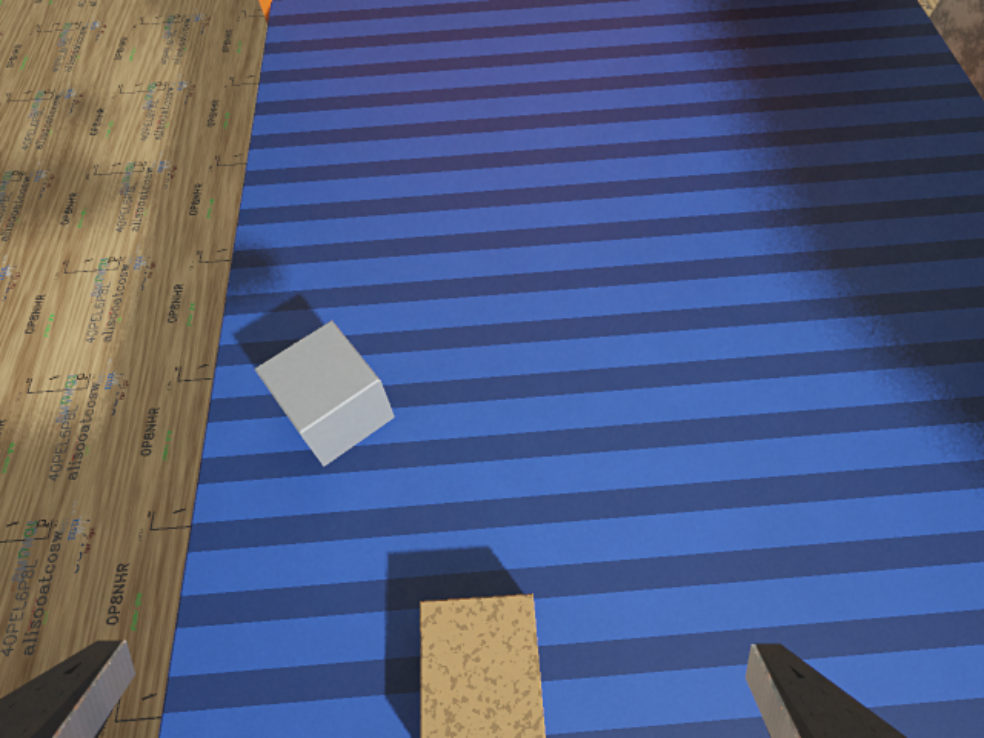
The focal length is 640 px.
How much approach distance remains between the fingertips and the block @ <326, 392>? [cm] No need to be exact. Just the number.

23

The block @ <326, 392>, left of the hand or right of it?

left

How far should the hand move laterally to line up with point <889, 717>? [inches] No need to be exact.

8 to the right

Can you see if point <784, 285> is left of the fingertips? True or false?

False

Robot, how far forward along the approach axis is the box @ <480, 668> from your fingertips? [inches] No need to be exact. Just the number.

6

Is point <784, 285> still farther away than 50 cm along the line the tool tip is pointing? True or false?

False

